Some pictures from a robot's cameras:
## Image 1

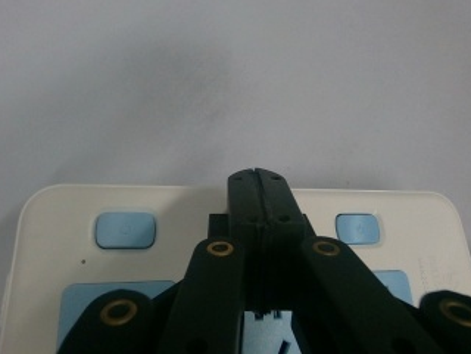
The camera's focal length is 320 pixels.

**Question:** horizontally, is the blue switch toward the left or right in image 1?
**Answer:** left

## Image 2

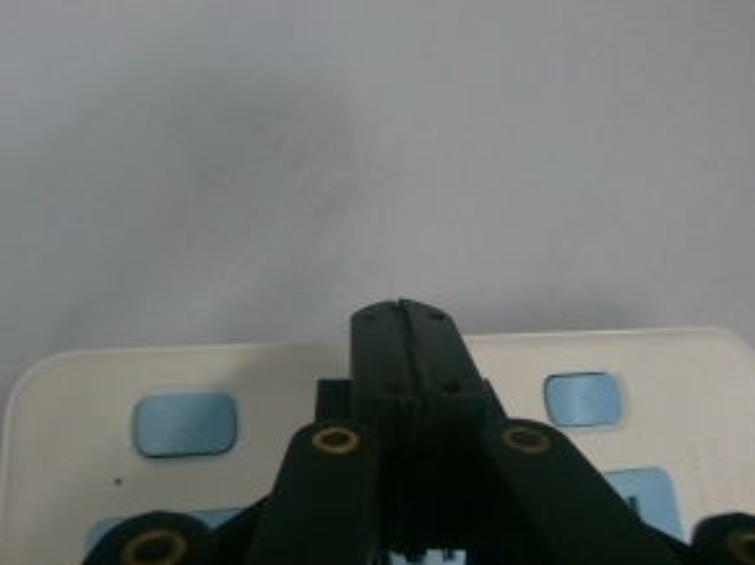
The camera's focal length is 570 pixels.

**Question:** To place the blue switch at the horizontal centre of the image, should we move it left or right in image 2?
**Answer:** left

